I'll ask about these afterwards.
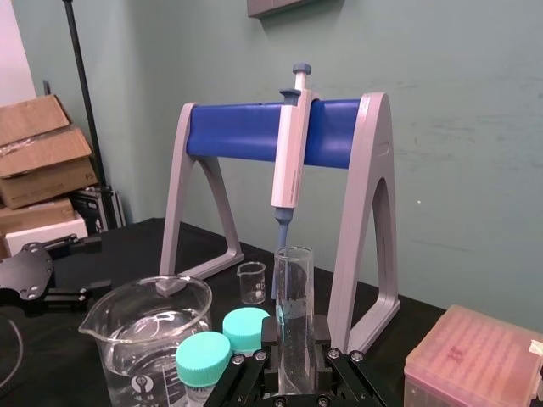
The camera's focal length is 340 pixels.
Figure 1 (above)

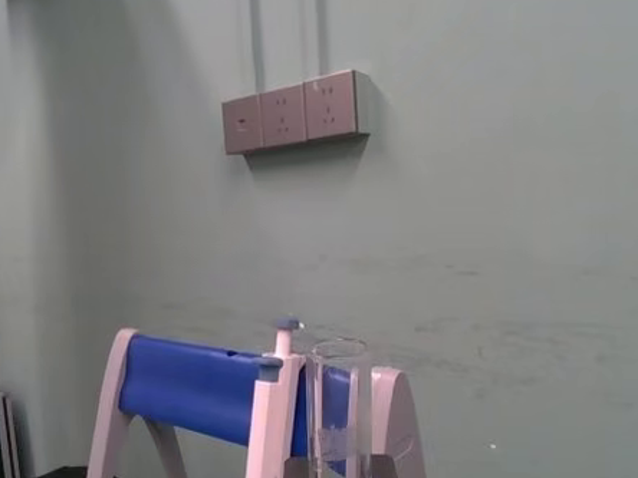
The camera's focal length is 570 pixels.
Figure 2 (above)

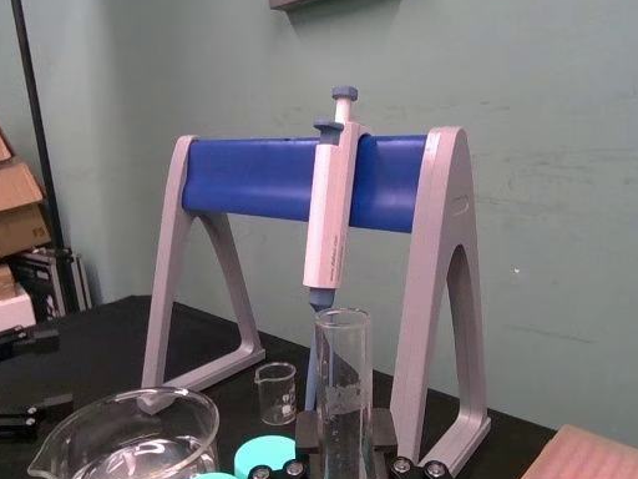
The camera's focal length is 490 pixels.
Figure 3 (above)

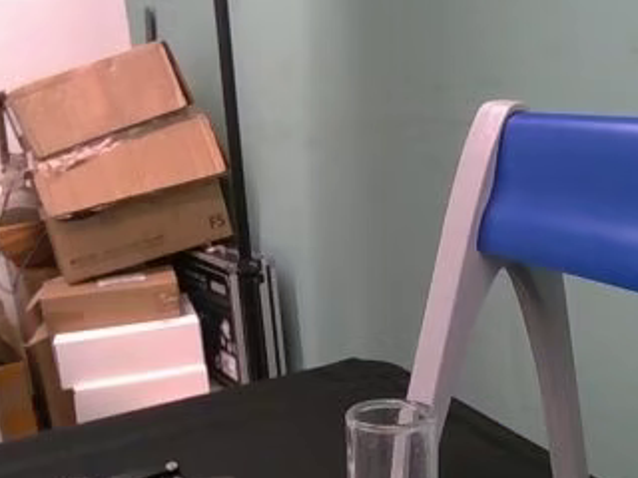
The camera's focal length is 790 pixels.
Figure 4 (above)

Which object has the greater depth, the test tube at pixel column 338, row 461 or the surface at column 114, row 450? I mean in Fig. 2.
The surface at column 114, row 450

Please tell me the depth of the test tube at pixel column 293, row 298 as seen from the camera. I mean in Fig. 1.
0.149 meters

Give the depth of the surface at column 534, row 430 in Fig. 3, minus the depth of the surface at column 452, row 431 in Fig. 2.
-0.334 meters

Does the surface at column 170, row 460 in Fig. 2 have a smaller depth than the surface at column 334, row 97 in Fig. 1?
Yes

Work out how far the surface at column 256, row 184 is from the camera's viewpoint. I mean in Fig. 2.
0.973 meters

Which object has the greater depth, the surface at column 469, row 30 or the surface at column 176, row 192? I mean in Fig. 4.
The surface at column 176, row 192

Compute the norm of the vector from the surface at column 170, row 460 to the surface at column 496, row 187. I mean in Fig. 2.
0.503 meters

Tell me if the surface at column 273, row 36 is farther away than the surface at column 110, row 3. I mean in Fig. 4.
No

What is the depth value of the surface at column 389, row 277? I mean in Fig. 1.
0.416 meters

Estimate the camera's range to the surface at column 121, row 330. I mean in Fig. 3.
0.727 meters

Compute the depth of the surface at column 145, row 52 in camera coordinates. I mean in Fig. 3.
1.212 meters

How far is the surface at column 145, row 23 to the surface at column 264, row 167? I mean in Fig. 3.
0.963 meters

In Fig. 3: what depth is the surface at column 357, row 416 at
0.149 meters

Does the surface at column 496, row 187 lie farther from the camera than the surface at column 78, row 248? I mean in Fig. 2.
No

